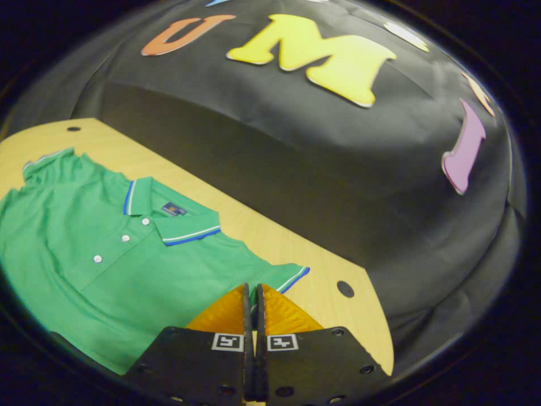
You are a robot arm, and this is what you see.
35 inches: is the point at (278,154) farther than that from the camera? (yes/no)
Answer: No
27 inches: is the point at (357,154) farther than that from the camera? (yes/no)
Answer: No
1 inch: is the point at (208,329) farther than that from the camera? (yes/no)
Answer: Yes
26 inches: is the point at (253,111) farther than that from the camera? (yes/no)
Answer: No
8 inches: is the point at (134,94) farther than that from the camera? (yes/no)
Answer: Yes
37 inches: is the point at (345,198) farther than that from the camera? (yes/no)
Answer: No
